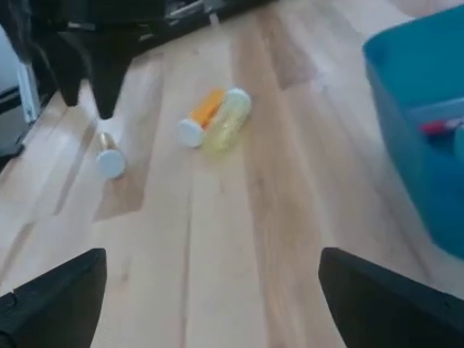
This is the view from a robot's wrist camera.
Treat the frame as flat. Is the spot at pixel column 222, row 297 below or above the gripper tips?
Below.
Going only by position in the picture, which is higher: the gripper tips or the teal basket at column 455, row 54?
The teal basket at column 455, row 54.
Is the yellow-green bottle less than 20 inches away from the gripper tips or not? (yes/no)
Yes.
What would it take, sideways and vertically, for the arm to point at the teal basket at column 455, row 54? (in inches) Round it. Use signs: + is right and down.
(6, -2)
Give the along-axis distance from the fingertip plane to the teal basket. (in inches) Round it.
5
